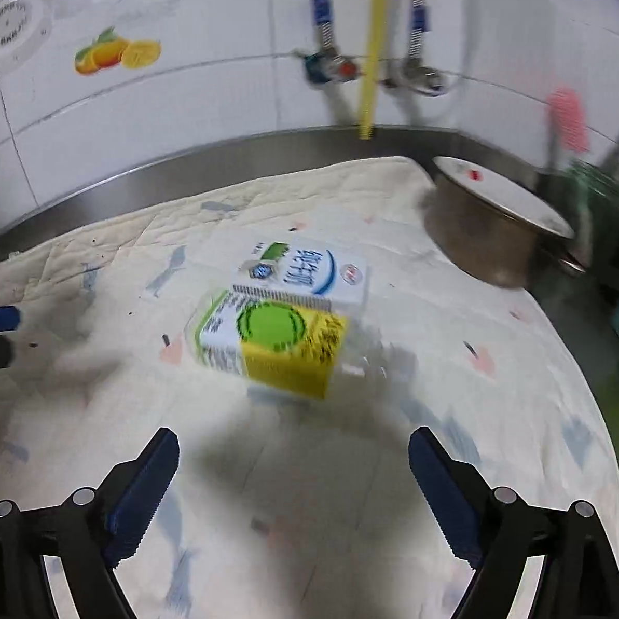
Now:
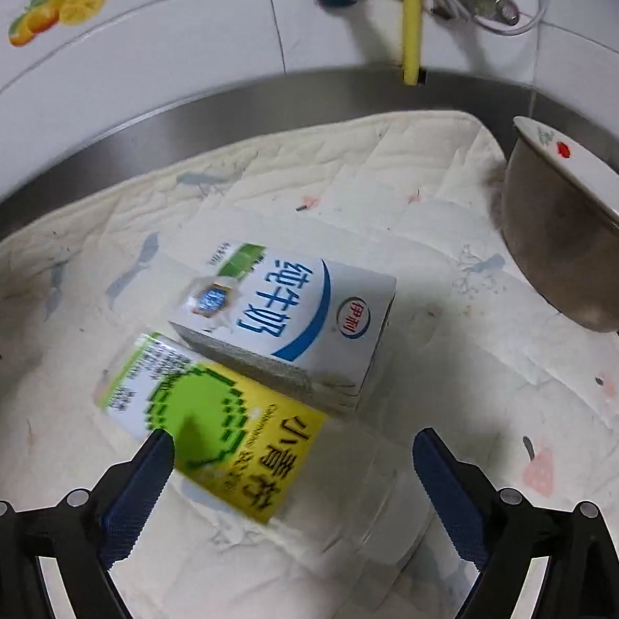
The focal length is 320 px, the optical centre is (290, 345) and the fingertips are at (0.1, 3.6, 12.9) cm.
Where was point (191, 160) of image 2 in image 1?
[212, 192]
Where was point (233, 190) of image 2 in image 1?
[242, 216]
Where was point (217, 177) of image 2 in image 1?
[232, 206]
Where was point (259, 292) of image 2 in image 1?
[291, 266]
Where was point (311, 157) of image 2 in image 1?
[297, 194]
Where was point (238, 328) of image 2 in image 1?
[284, 283]
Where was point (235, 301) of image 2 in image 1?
[277, 271]
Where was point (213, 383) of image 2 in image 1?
[277, 309]
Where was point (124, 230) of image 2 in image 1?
[154, 243]
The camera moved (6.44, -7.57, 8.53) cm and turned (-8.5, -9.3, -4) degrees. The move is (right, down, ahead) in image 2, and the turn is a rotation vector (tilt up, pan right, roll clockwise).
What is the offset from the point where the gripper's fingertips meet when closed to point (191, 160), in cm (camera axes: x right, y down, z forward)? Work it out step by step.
Match in image 1: (212, 192)
Lens distortion: too large to triangulate
Depth ≈ 24.5 cm
Right of the camera ≈ -9.0 cm
Down from the camera ≈ -16.8 cm
Offset = (right, down, depth) − fingertips = (-9.0, -16.8, 24.5) − (0.1, 3.6, 12.9) = (-9.1, -20.4, 11.6) cm
Would closing now pinch that exact spot? no
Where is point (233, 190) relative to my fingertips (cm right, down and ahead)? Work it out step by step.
Match in image 1: (242, 216)
Lens distortion: large, but it mostly cancels out here
Without the rotation = (242, 216) rotated by (8.5, 9.3, 4) degrees = (304, 157)
Shift in x = 304 − 233 = 71 px
Pixels from centre = 304 − 290 = 14 px
Depth = (focal length × move right − pixels from centre × move ahead) ÷ shift = (320 × 6.44 − 14 × 8.53) ÷ 71 = (2060.8 − 119.42) ÷ 71 = 1941.38 ÷ 71 = 27.3 cm
Right of the camera ≈ -5.3 cm
Down from the camera ≈ -14.6 cm
Offset = (right, down, depth) − fingertips = (-5.3, -14.6, 27.3) − (0.1, 3.6, 12.9) = (-5.4, -18.2, 14.4) cm
Would closing now pinch that exact spot? no
